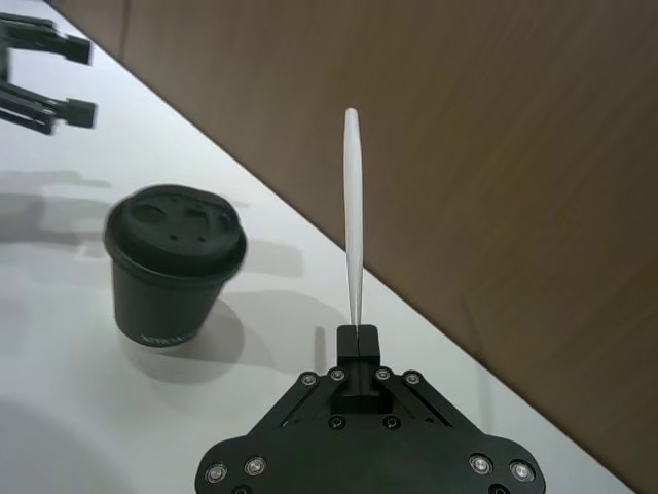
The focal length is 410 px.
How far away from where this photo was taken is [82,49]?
33.1 cm

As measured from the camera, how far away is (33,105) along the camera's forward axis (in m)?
0.276

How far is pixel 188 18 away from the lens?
0.494 metres

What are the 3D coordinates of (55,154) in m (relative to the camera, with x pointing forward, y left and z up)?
(0.409, 0.282, 0.094)

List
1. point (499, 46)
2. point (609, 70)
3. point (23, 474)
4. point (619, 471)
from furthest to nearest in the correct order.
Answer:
point (619, 471) > point (499, 46) > point (609, 70) > point (23, 474)

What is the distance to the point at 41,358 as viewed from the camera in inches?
10.11

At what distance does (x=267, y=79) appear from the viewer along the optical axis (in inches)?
18.36

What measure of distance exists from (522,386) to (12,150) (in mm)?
572

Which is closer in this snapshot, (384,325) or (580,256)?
(580,256)

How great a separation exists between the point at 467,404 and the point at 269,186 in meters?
0.338

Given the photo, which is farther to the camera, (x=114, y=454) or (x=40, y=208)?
(x=40, y=208)

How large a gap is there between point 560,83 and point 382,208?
0.199 m

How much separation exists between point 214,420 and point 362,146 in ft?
0.982

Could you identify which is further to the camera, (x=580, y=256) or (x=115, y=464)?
(x=580, y=256)

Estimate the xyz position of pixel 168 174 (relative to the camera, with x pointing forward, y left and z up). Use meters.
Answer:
(0.459, 0.186, 0.083)

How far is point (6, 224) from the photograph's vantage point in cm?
32.2

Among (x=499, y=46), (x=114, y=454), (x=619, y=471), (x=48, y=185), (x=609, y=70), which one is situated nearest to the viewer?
(x=114, y=454)

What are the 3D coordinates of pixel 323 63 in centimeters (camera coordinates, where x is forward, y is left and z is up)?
(42.4, 0.8, 19.4)

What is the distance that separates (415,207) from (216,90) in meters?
0.295

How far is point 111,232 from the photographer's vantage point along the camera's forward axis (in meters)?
0.230

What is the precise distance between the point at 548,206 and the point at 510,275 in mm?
77

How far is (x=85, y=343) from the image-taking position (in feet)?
0.905

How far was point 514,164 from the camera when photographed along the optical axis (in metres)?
0.363
